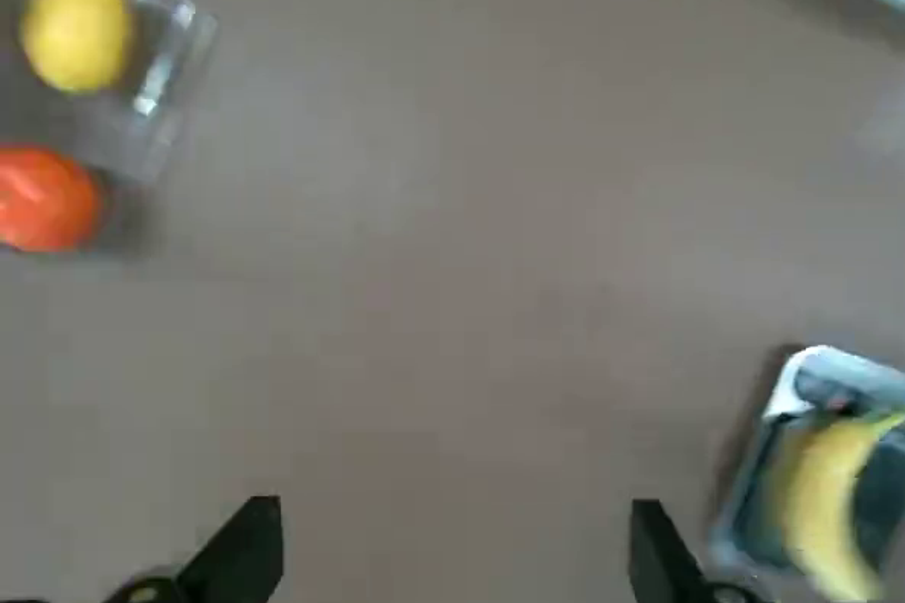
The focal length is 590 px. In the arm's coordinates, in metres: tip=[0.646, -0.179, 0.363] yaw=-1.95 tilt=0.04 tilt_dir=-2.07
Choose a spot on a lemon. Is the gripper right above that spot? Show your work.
Lemon: at (80, 23)
Spot straight below the gripper: (471, 317)
Gap right in the picture ~ -0.265 m
Gap up in the picture ~ 0.217 m
Picture right, in the arm's axes = (cos(yaw), sin(yaw)) = (cos(-1.95), sin(-1.95)) = (-0.370, -0.929)
Picture up, in the arm's axes = (-sin(yaw), cos(yaw)) = (0.929, -0.370)
Move = gap right * picture right + gap up * picture up = -0.265 * (-0.370, -0.929) + 0.217 * (0.929, -0.370) = (0.300, 0.166) m
New position = tip + move = (0.646, -0.179) + (0.300, 0.166) = (0.946, -0.013) m
Distance to move = sqrt(0.300**2 + 0.166**2) = 0.343 m
Lined up (within 0.02 m)? 0.343 >= 0.02, so no
